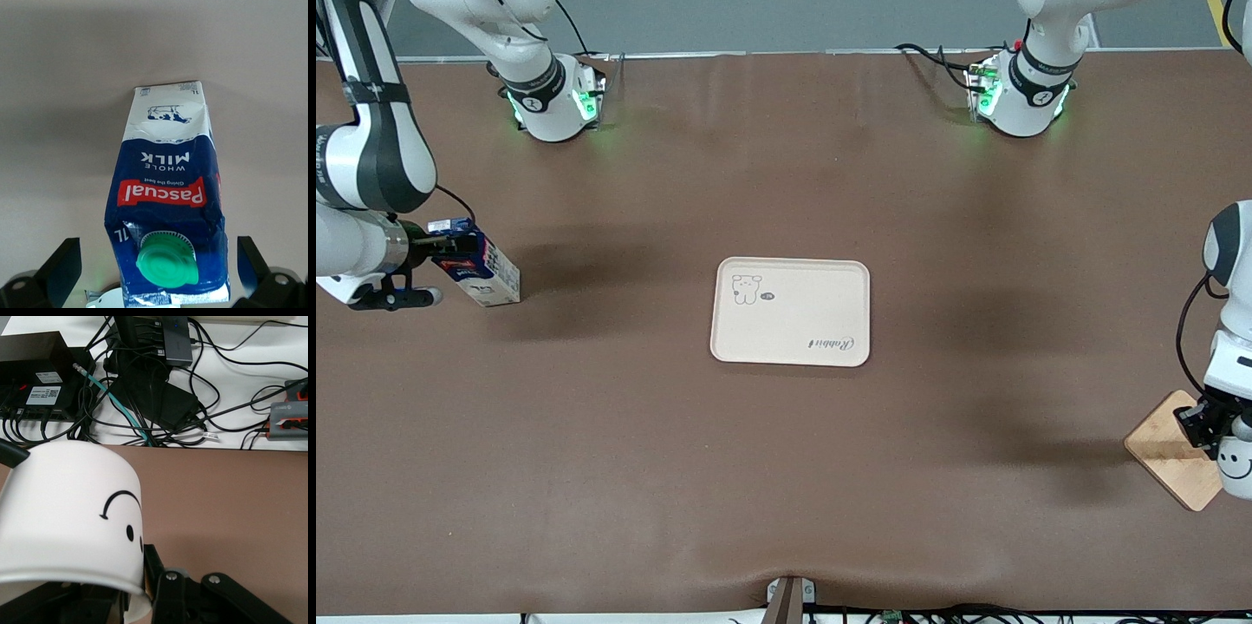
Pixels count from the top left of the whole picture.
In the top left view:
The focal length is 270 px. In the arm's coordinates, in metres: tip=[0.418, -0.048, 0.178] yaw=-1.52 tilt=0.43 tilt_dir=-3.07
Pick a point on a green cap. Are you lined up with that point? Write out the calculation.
Green cap: pixel (166, 257)
Going straight down, the gripper lands at: (159, 241)
Gap right in the image ~ 0.005 m
Gap up in the image ~ 0.011 m (measured parallel to the ground, though from here the point appears below the landing spot)
Image right, in the arm's axes = (cos(yaw), sin(yaw)) = (cos(-1.52), sin(-1.52)) = (0.051, -0.999)
Image up, in the arm's axes = (-sin(yaw), cos(yaw)) = (0.999, 0.051)
Move = gap right * image right + gap up * image up = 0.005 * (0.051, -0.999) + 0.011 * (0.999, 0.051) = (0.011, -0.004) m
New position = tip + move = (0.418, -0.048) + (0.011, -0.004) = (0.429, -0.052) m
Length of the move = sqrt(0.011**2 + (-0.004)**2) = 0.012 m
Lined up (within 0.02 m)? 0.012 < 0.02, so yes
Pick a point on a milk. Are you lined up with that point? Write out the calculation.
Milk: pixel (167, 212)
Going straight down, the gripper lands at: (159, 241)
Gap right in the image ~ 0.006 m
Gap up in the image ~ 0.027 m
Image right, in the arm's axes = (cos(yaw), sin(yaw)) = (cos(-1.52), sin(-1.52)) = (0.051, -0.999)
Image up, in the arm's axes = (-sin(yaw), cos(yaw)) = (0.999, 0.051)
Move = gap right * image right + gap up * image up = 0.006 * (0.051, -0.999) + 0.027 * (0.999, 0.051) = (0.027, -0.005) m
New position = tip + move = (0.418, -0.048) + (0.027, -0.005) = (0.445, -0.053) m
Length of the move = sqrt(0.027**2 + (-0.005)**2) = 0.027 m
Lined up (within 0.02 m)? 0.027 >= 0.02, so no
